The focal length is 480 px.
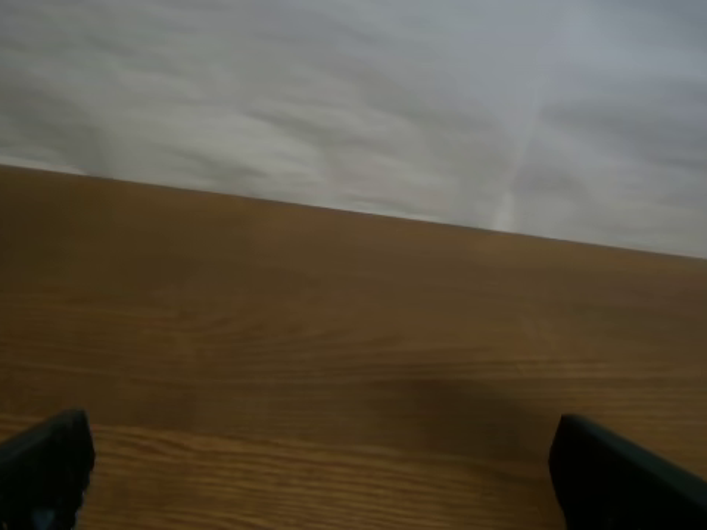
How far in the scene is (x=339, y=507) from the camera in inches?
10.76

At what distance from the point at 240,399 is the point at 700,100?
0.642 metres

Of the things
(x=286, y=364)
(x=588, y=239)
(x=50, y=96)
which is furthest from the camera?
(x=588, y=239)

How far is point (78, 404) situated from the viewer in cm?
29.8

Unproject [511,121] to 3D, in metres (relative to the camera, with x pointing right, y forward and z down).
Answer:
(0.194, 0.606, -0.177)

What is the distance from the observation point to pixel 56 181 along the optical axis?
1.903ft

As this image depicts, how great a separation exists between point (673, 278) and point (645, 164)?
0.153m

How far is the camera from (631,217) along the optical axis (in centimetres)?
68.6

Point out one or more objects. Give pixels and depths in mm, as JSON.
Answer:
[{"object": "pale wall", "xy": [326, 102], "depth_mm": 580}]

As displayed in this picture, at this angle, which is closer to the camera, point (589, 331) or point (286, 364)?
point (286, 364)

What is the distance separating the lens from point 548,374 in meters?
0.420

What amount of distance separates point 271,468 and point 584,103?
0.557 m

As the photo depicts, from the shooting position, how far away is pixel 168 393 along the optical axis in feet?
1.053

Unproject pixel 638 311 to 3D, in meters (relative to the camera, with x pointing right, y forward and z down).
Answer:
(0.312, 0.549, 0.051)

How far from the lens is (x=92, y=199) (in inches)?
21.74

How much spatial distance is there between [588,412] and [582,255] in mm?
330

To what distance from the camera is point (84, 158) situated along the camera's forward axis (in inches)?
23.33

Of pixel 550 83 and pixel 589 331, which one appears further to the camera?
pixel 550 83
